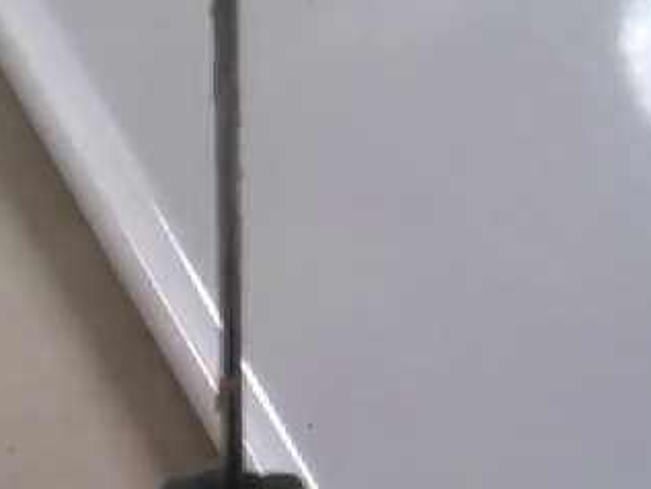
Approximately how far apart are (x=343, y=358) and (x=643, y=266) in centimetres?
8.8

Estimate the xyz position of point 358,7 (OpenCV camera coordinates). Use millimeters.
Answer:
(8, -63, 274)

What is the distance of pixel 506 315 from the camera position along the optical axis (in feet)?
0.879

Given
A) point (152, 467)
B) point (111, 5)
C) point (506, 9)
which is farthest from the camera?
point (506, 9)

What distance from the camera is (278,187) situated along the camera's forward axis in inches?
10.15

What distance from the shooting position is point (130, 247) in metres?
0.238

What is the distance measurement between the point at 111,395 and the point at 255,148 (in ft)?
0.238

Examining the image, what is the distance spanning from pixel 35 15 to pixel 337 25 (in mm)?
79

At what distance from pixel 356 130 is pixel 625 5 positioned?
3.51 inches

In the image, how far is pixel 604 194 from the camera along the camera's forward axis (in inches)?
11.16

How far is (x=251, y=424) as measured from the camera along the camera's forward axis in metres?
0.239

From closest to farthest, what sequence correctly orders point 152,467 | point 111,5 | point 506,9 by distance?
point 152,467 → point 111,5 → point 506,9

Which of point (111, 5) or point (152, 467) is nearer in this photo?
point (152, 467)

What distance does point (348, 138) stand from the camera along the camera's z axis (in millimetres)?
266

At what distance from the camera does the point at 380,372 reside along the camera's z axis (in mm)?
255

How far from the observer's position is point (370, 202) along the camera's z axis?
0.264 metres

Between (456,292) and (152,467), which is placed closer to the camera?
(152,467)

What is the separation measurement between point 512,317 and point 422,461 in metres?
0.045

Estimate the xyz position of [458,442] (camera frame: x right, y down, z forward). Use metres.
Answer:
(0.033, 0.050, 0.257)

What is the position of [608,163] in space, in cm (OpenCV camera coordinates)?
(7.6, -2.2, 28.6)

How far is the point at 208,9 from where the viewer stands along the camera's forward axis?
26.2 cm

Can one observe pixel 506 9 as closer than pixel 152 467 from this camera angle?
No
